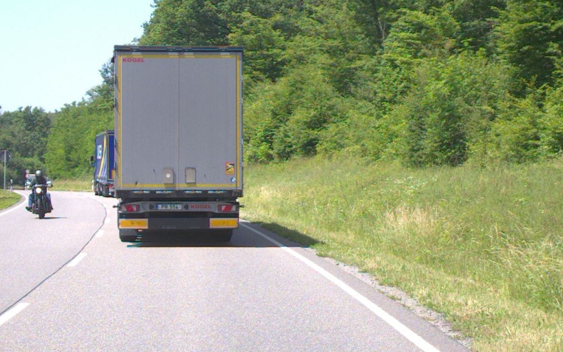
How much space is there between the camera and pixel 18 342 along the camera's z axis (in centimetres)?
1456

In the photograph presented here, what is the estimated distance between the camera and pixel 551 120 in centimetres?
4563

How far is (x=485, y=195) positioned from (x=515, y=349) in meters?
28.2

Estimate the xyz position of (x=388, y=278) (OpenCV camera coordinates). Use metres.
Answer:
(1.51, 1.45, 23.46)

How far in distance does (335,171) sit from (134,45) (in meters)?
48.0

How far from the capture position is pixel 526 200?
38612 mm

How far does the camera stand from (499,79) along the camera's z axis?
5579 cm

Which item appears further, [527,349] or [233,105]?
[233,105]

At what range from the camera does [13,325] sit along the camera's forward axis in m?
16.2

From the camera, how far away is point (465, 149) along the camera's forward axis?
190 feet

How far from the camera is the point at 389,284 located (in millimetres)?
22540

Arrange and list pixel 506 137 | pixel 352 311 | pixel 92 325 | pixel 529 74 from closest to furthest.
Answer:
pixel 92 325 → pixel 352 311 → pixel 506 137 → pixel 529 74

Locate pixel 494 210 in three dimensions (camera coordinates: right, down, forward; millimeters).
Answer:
(4846, 791, 37784)

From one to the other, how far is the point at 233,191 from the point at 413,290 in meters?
10.7

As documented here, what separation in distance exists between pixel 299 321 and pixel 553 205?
18928 millimetres

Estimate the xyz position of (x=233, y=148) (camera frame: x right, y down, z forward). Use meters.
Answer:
(-0.92, -0.53, 31.84)

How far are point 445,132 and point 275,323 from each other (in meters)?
42.1

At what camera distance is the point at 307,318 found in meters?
17.2

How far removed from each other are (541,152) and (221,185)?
1467 cm

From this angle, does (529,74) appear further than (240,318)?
Yes

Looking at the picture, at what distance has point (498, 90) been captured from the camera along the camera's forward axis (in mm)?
55671

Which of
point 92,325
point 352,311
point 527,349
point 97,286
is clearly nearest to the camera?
point 527,349

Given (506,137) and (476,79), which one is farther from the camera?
(476,79)
